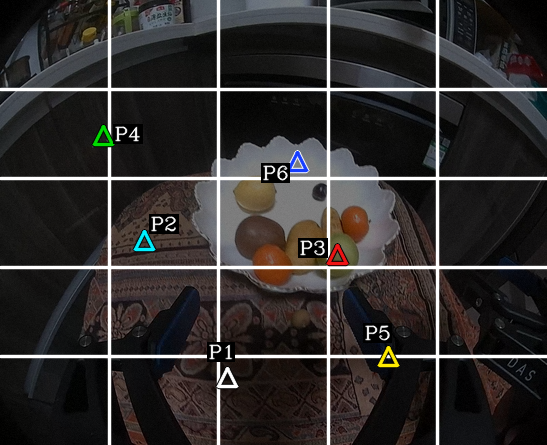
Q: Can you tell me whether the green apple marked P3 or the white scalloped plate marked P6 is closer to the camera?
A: The green apple
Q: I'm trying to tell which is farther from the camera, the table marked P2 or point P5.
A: The table marked P2
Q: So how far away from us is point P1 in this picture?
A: 189mm
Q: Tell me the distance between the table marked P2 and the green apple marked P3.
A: 297mm
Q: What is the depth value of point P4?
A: 283mm
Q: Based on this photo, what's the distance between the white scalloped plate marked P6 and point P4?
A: 393mm
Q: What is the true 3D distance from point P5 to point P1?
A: 195mm
